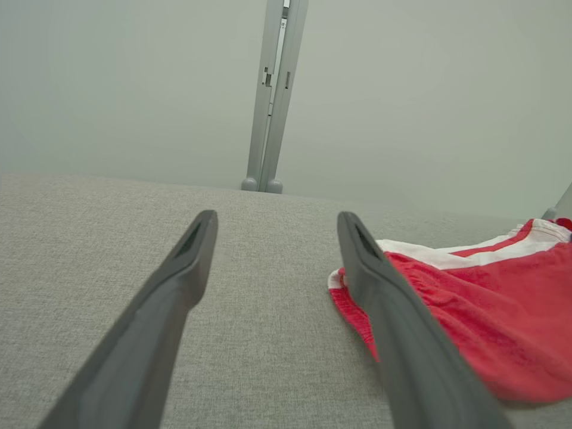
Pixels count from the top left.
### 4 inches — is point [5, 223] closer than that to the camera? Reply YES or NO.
NO

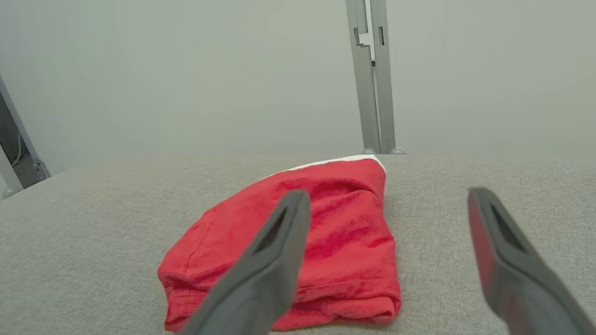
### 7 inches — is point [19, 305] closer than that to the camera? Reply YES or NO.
NO

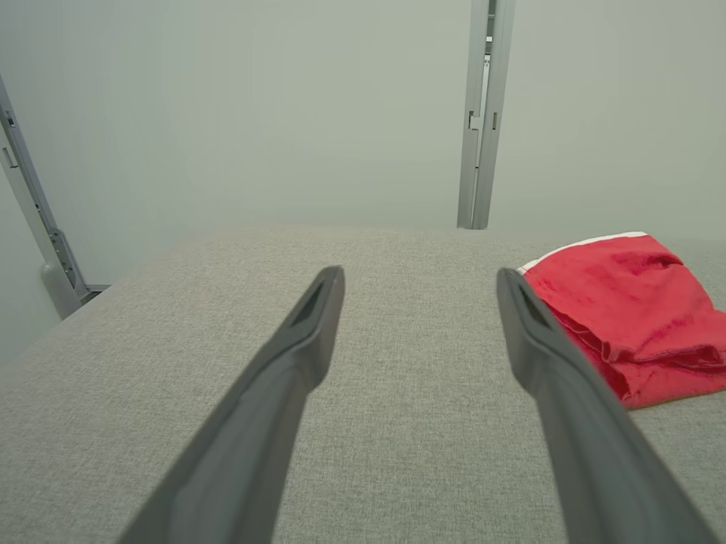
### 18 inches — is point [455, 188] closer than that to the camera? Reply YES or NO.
NO

